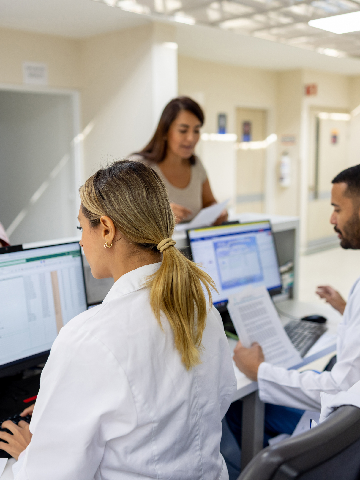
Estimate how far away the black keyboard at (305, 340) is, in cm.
208.4
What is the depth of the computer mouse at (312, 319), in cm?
224.2
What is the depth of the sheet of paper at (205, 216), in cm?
211.9
